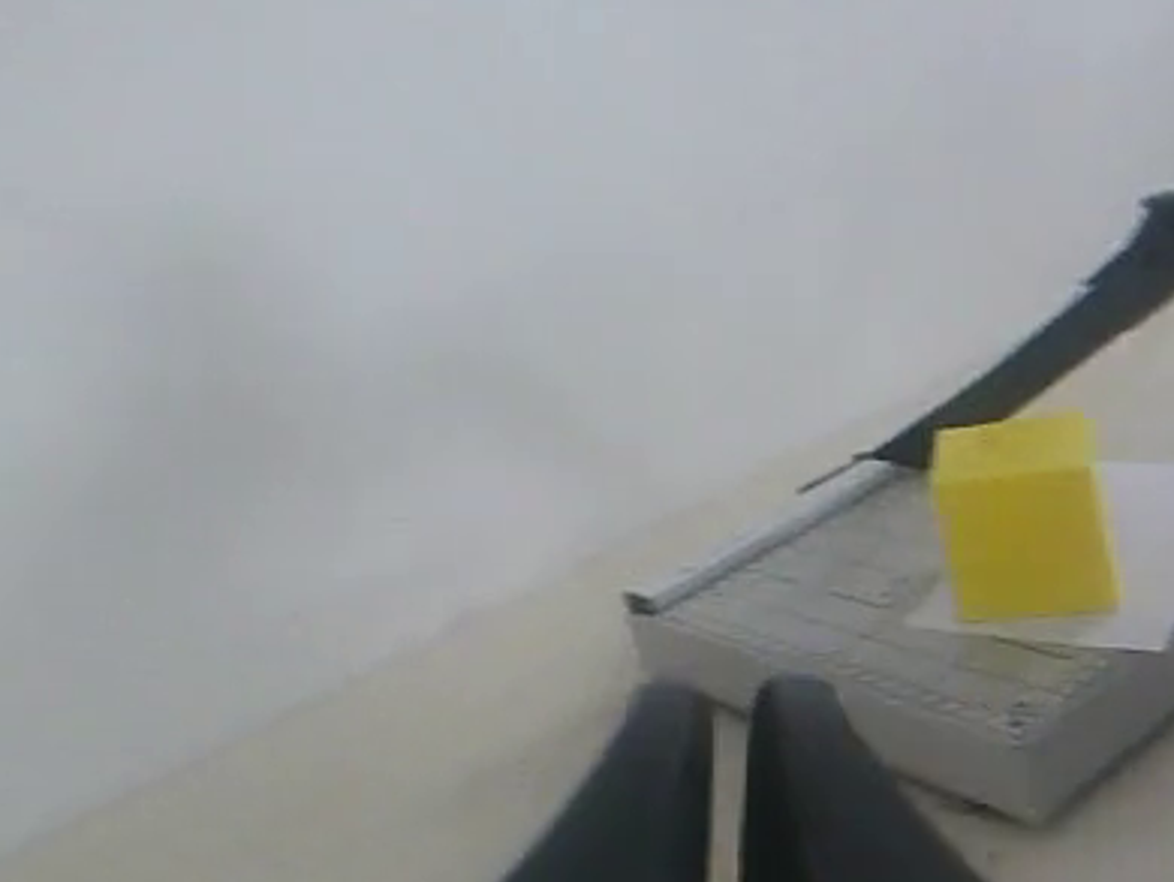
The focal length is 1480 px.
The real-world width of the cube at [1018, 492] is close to 6.1 cm.
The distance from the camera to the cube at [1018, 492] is 55.1 cm.
